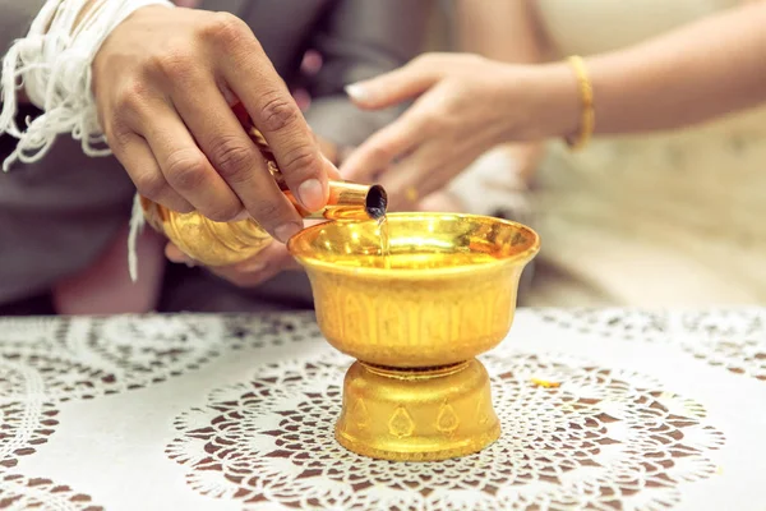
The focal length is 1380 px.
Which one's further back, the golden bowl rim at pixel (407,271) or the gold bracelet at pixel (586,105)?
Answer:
gold bracelet
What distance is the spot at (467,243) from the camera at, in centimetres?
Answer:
64.9
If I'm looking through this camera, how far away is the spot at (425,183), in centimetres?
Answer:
86.6
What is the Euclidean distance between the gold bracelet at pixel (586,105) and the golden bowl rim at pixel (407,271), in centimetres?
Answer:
39.1
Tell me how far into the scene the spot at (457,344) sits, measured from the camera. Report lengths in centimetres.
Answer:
59.5
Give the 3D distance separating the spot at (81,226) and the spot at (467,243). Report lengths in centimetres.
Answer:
35.9
